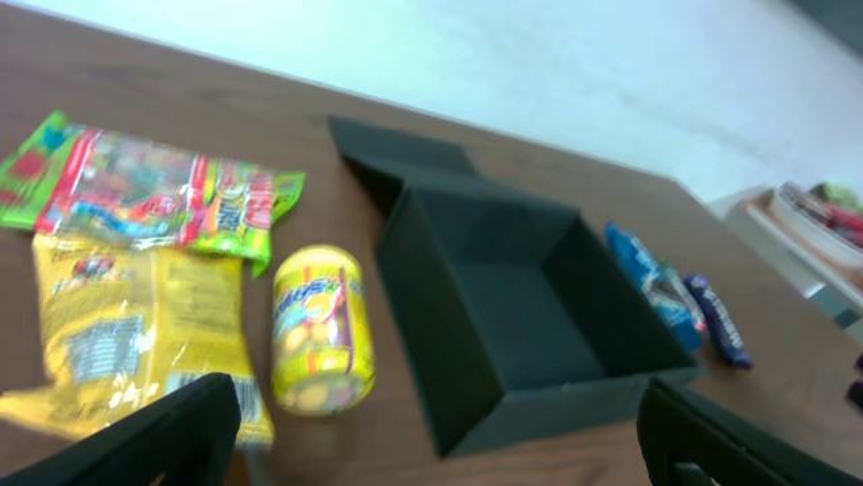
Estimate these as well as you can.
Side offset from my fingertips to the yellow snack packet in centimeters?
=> Left by 14.0cm
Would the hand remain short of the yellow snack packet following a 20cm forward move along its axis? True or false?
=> False
